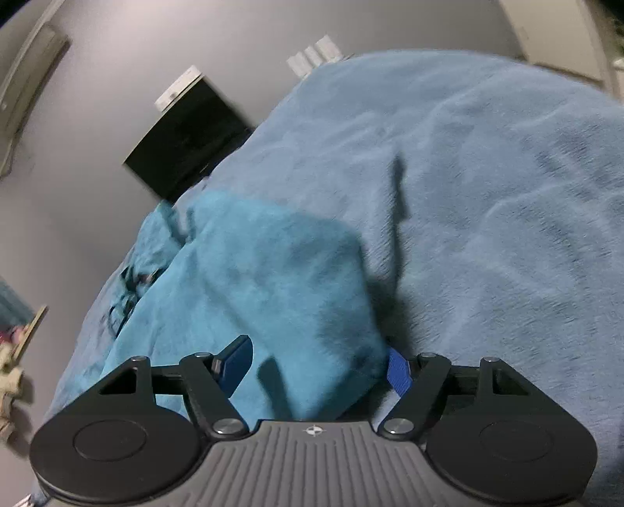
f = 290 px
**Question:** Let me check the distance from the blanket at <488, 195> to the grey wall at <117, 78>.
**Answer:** 229.5 cm

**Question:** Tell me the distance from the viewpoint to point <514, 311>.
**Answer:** 13.7 cm

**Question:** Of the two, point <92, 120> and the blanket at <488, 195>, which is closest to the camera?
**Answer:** the blanket at <488, 195>

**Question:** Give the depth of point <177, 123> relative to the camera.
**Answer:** 160.7 cm

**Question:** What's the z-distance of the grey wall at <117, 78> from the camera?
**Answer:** 135.5 cm

